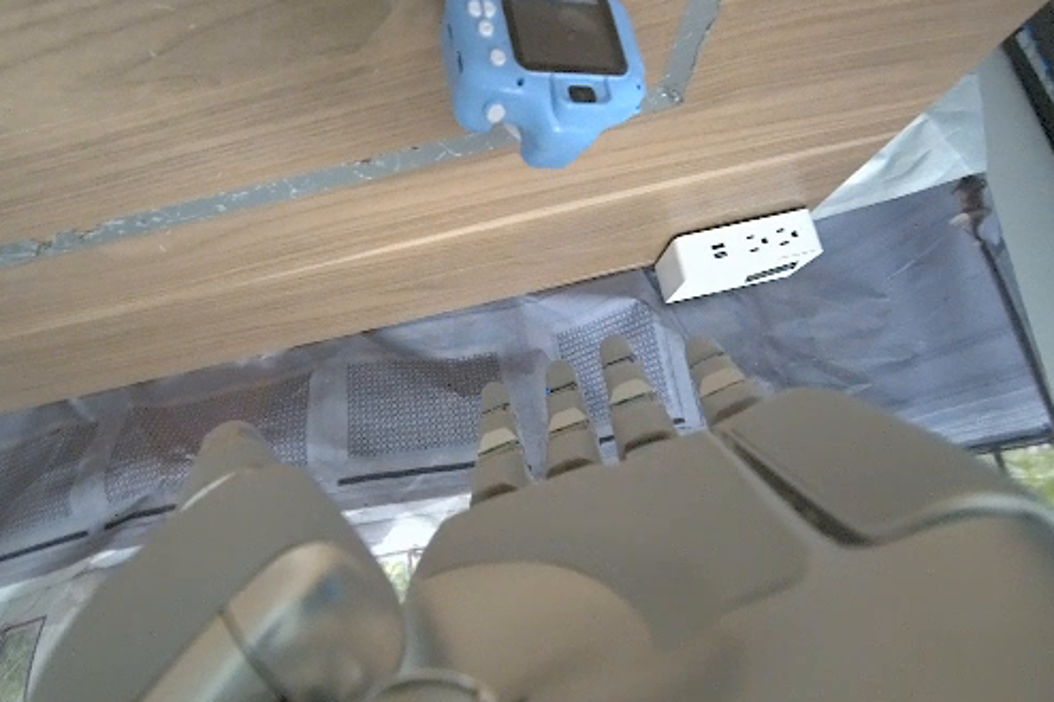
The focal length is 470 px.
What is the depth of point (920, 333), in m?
0.488
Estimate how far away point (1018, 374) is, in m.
0.439
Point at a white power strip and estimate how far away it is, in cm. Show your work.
Location: (741, 254)
Endpoints: (732, 225), (745, 286)
Apparent size = sqrt((745 - 732)^2 + (286 - 225)^2) = 62 px
True size: about 6.4 cm
Depth = focal length * true size / apparent size = 470 * 6.4 / 62 = 48.5 cm
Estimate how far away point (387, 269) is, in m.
0.410
